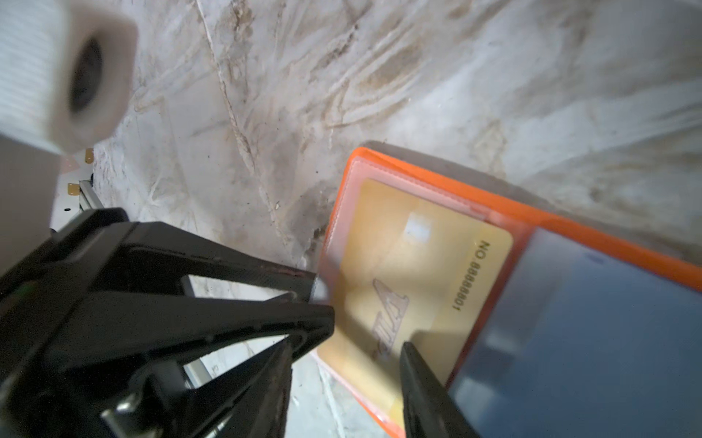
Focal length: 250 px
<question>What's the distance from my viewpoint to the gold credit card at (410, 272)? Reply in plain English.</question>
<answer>From the lens, the gold credit card at (410, 272) is about 9.2 centimeters away.</answer>
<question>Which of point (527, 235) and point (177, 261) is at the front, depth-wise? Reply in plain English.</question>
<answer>Of point (177, 261) and point (527, 235), the one nearer the lens is point (527, 235).</answer>
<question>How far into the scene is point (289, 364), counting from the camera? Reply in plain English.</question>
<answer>From the look of it, point (289, 364) is 8.9 centimeters from the camera.</answer>
